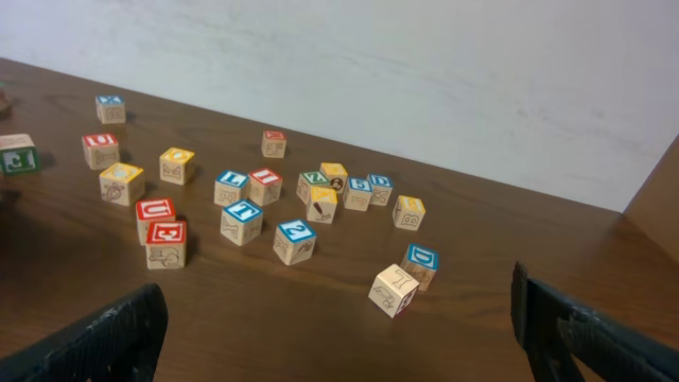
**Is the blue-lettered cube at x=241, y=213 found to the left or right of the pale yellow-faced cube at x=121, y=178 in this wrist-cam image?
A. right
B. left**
A.

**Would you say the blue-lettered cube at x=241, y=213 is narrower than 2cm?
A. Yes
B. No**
B.

